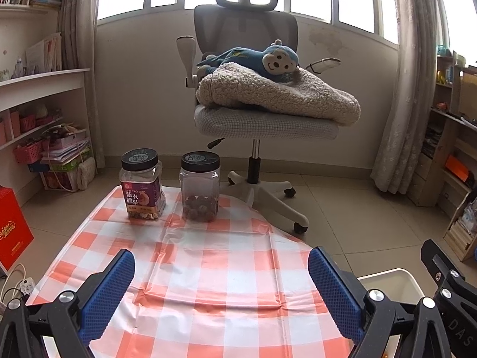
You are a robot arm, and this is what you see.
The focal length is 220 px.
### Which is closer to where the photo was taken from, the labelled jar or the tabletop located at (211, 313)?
tabletop

